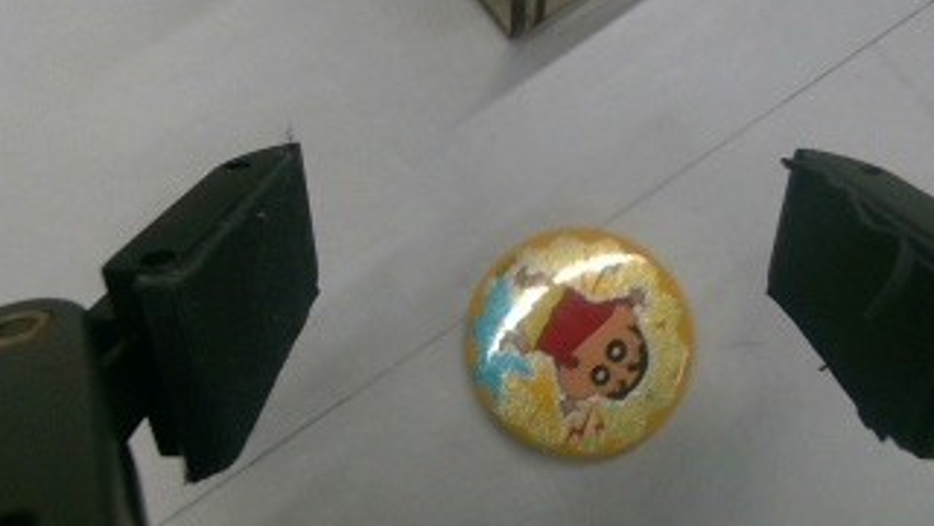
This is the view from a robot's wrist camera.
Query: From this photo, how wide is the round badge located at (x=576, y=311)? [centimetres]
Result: 4.3 cm wide.
